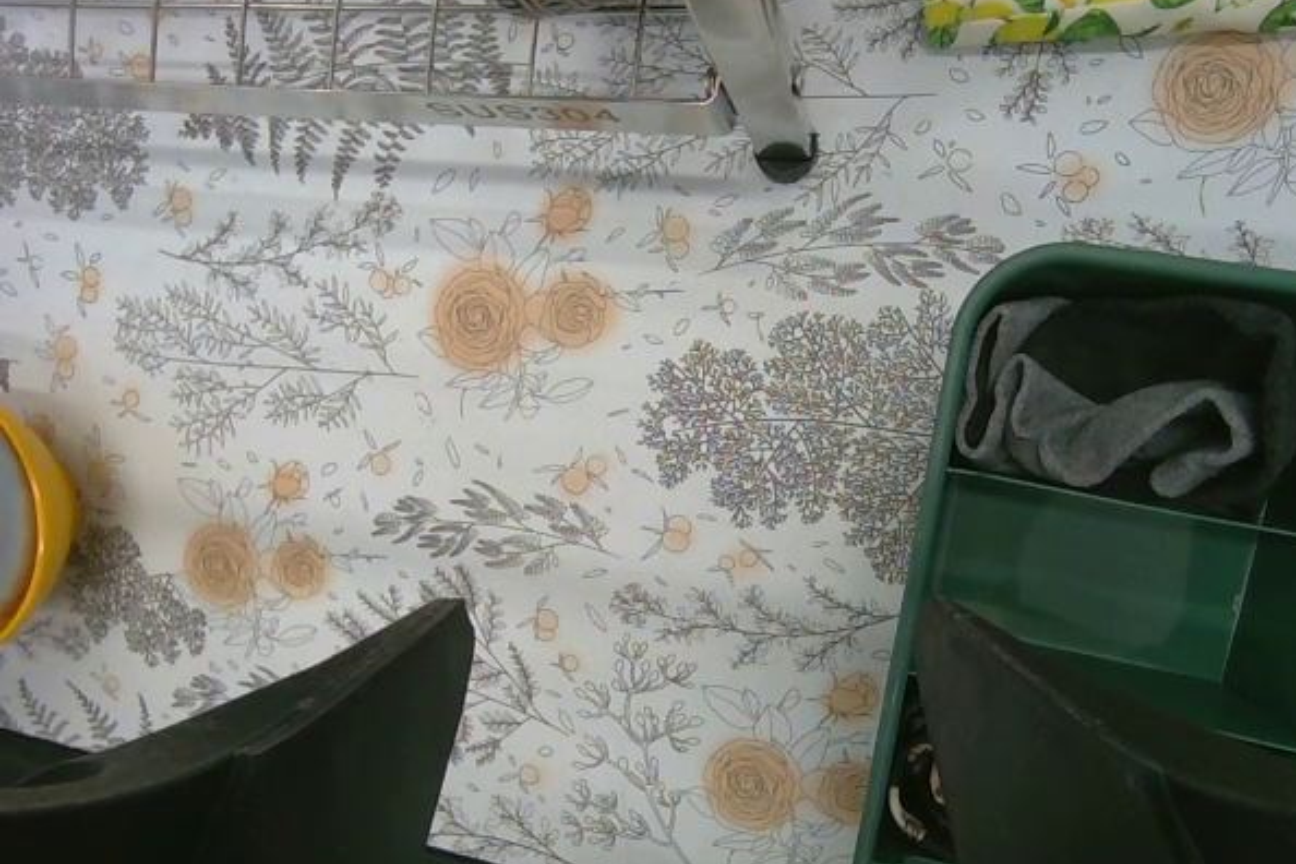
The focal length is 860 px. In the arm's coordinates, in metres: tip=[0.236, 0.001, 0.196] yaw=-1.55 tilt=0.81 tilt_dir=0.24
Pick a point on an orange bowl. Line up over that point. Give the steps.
Orange bowl: pixel (51, 485)
Where the gripper would land: (804, 518)
Offset right in the image ~ -0.317 m
Offset up in the image ~ 0.010 m
Image right, in the arm's axes = (cos(yaw), sin(yaw)) = (cos(-1.55), sin(-1.55)) = (0.021, -1.000)
Image up, in the arm's axes = (-sin(yaw), cos(yaw)) = (1.000, 0.021)
Move = offset right * image right + offset up * image up = -0.317 * (0.021, -1.000) + 0.010 * (1.000, 0.021) = (0.003, 0.317) m
Goal = tip + move = (0.236, 0.001) + (0.003, 0.317) = (0.239, 0.318) m
Length of the move = sqrt(0.003**2 + 0.317**2) = 0.317 m
Lined up before the move (within 0.02 m)? 0.317 >= 0.02, so no
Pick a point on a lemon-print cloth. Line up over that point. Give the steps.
Lemon-print cloth: pixel (972, 7)
Where the gripper would land: (804, 518)
Offset right in the image ~ 0.056 m
Offset up in the image ~ 0.172 m
Image right, in the arm's axes = (cos(yaw), sin(yaw)) = (cos(-1.55), sin(-1.55)) = (0.021, -1.000)
Image up, in the arm's axes = (-sin(yaw), cos(yaw)) = (1.000, 0.021)
Move = offset right * image right + offset up * image up = 0.056 * (0.021, -1.000) + 0.172 * (1.000, 0.021) = (0.173, -0.052) m
Goal = tip + move = (0.236, 0.001) + (0.173, -0.052) = (0.409, -0.051) m
Length of the move = sqrt(0.173**2 + (-0.052)**2) = 0.181 m
Lined up before the move (within 0.02 m)? 0.181 >= 0.02, so no
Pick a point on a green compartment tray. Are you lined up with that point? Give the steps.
Green compartment tray: pixel (1253, 629)
Where the gripper would land: (804, 518)
Offset right in the image ~ 0.152 m
Offset up in the image ~ -0.032 m
Image right, in the arm's axes = (cos(yaw), sin(yaw)) = (cos(-1.55), sin(-1.55)) = (0.021, -1.000)
Image up, in the arm's axes = (-sin(yaw), cos(yaw)) = (1.000, 0.021)
Move = offset right * image right + offset up * image up = 0.152 * (0.021, -1.000) + (-0.032) * (1.000, 0.021) = (-0.029, -0.153) m
Goal = tip + move = (0.236, 0.001) + (-0.029, -0.153) = (0.207, -0.152) m
Length of the move = sqrt((-0.029)**2 + (-0.153)**2) = 0.156 m
Lined up (within 0.02 m)? 0.156 >= 0.02, so no
